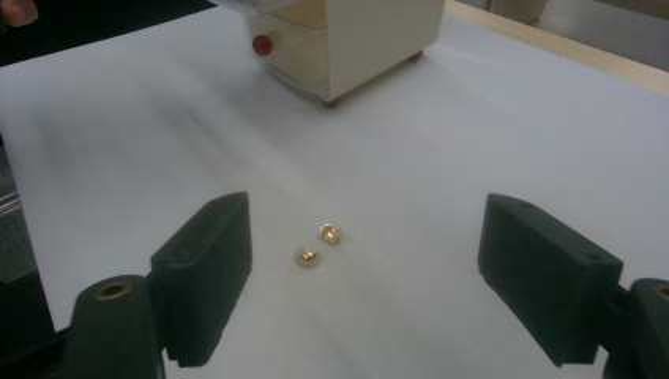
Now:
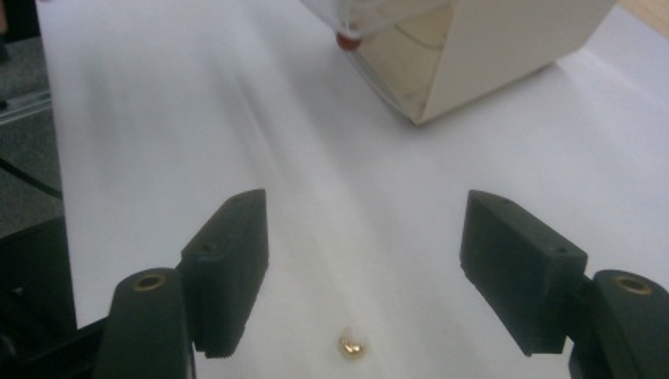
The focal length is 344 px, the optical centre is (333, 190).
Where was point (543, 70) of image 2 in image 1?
[416, 59]
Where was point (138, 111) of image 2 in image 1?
[90, 139]
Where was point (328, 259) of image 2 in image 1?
[275, 206]
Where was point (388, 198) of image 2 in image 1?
[317, 157]
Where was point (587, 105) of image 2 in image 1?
[454, 76]
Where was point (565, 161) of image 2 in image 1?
[447, 111]
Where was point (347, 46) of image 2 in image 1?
[262, 52]
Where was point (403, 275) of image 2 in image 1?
[339, 204]
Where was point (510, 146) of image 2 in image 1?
[404, 108]
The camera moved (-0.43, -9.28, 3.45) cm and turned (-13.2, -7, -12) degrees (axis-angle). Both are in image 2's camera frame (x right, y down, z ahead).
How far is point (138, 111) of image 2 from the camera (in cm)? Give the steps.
Same point in image 1: (90, 139)
Lens distortion: small
Without the rotation = (90, 139) rotated by (13.2, 7, 12) degrees = (156, 14)
Parallax in y = 14 − 111 = -97 px
Pixels from centre = 14 − 190 = -176 px
Depth = (focal length × move down − pixels from centre × move ahead) / parallax = (344 × (-9.28) − (-176) × 3.45) / (-97) = (-3192.32 − (-607.2)) / (-97) = -2585.12 / (-97) = 26.7 cm
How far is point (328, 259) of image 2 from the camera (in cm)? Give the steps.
Same point in image 1: (275, 206)
Lens distortion: small
Without the rotation = (275, 206) rotated by (13.2, 7, 12) degrees = (323, 119)
Parallax in y = 119 − 259 = -140 px
Pixels from centre = 119 − 190 = -71 px
Depth = (focal length × move down − pixels from centre × move ahead) / parallax = (344 × (-9.28) − (-71) × 3.45) / (-140) = (-3192.32 − (-244.95)) / (-140) = -2947.37 / (-140) = 21.1 cm
